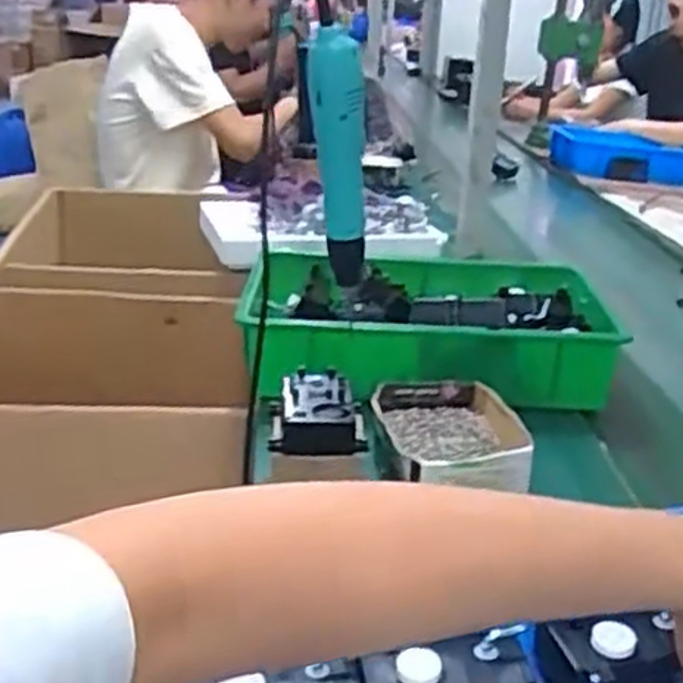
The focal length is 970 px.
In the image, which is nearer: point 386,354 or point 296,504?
point 296,504

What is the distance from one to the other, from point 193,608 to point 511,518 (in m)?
0.15

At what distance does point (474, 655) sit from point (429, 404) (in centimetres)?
42.2

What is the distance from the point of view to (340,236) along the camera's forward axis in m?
0.80

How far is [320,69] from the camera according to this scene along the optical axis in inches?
29.49

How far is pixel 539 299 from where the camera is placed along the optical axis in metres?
1.23

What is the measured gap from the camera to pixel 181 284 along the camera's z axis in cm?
151.5

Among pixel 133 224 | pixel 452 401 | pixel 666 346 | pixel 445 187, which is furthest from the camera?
pixel 445 187

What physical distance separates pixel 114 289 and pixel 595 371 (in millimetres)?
791

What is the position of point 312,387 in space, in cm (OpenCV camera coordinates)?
(-2.5, 4.1, 87.5)

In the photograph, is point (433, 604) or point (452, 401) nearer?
point (433, 604)

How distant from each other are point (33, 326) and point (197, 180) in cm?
86.3

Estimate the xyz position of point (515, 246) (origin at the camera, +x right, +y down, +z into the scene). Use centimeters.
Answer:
(30.6, -16.6, 168.1)

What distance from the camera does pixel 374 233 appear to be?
5.182 ft

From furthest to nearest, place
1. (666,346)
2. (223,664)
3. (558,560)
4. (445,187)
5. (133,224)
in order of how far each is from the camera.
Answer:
(445,187)
(666,346)
(133,224)
(558,560)
(223,664)

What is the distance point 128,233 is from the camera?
170.4 centimetres

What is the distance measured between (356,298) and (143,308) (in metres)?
0.45

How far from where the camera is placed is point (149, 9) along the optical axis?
2.36m

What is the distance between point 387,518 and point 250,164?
1900mm

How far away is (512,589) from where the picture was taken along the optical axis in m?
0.42

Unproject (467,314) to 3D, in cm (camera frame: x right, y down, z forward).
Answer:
(13.9, -3.0, 106.5)

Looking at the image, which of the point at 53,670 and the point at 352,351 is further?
the point at 352,351

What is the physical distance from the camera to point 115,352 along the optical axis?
1482mm
